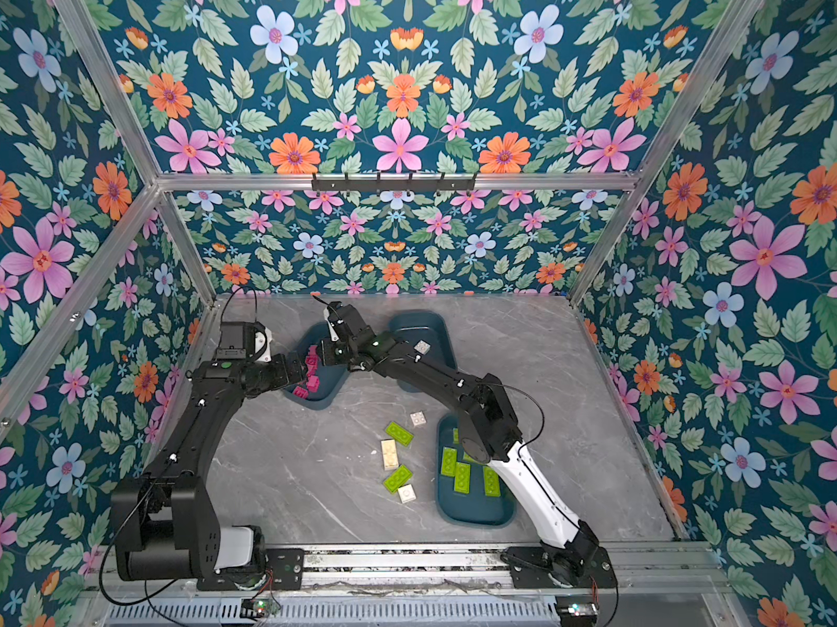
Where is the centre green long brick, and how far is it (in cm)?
(450, 461), 88.4 cm
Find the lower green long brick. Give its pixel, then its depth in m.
(402, 474), 0.870 m
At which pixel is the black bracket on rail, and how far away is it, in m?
(379, 186), 0.933 m
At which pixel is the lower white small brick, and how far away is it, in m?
(406, 494), 0.837 m
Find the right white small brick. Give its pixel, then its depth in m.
(418, 419), 0.950 m
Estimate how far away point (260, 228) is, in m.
1.067
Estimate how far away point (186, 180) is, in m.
0.942
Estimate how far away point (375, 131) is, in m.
0.864
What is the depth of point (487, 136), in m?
0.876
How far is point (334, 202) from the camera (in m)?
1.009
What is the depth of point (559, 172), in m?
0.941
